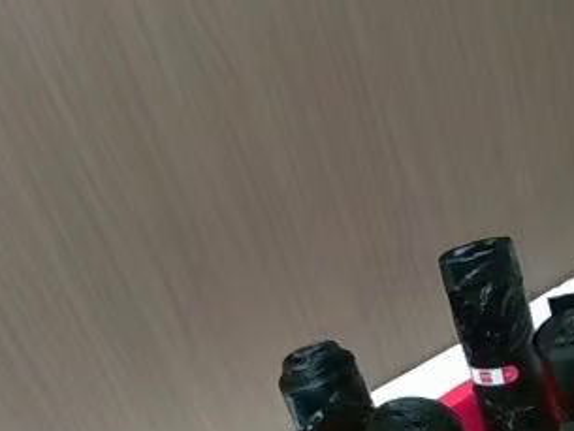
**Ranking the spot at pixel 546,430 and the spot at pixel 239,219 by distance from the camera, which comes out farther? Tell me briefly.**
It's the spot at pixel 239,219.

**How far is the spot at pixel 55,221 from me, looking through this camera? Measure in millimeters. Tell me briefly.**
I'd estimate 528 mm.

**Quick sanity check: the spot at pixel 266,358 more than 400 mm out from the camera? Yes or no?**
Yes.

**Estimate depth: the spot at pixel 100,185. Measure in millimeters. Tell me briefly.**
Around 534 mm.

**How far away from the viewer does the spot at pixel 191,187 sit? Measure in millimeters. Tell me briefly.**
Its depth is about 555 mm.

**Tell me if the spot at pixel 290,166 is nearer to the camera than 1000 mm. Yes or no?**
Yes.

